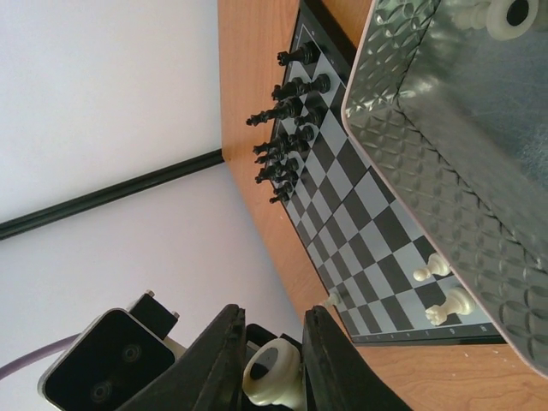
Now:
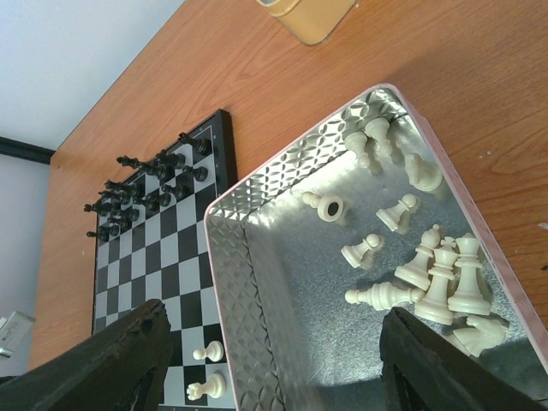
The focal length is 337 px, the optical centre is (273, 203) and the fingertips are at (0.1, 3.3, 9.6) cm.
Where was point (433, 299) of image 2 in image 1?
out of view
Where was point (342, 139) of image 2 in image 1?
out of view
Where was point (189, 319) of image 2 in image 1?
[395, 240]
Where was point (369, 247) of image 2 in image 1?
out of view
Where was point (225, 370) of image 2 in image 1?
[463, 281]
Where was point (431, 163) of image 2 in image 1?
out of view
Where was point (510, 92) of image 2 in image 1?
out of view
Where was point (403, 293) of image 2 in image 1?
out of view
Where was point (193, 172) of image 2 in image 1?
[313, 87]
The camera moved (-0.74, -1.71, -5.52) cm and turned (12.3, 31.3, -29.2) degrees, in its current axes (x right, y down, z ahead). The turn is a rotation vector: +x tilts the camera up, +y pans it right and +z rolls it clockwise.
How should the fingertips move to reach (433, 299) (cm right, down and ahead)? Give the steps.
In image 1: out of view, so can't triangulate
Depth ≈ 17.7 cm
Right of the camera = (x - centre x) · depth / focal length = (433 - 273) · 17.7 / 337 = 8.4 cm
Down from the camera = (y - centre y) · depth / focal length = (299 - 203) · 17.7 / 337 = 5.0 cm
Offset = (right, down, depth) - fingertips = (8.4, 5.0, 17.7) - (0.1, 3.3, 9.6) = (8.3, 1.7, 8.1) cm
Is that point where the fingertips would close? no
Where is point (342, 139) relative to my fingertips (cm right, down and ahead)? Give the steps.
In image 1: out of view, so can't triangulate
Depth ≈ 23.4 cm
Right of the camera = (x - centre x) · depth / focal length = (342 - 273) · 23.4 / 337 = 4.8 cm
Down from the camera = (y - centre y) · depth / focal length = (139 - 203) · 23.4 / 337 = -4.4 cm
Offset = (right, down, depth) - fingertips = (4.8, -4.4, 23.4) - (0.1, 3.3, 9.6) = (4.7, -7.7, 13.8) cm
Is that point where the fingertips would close? no
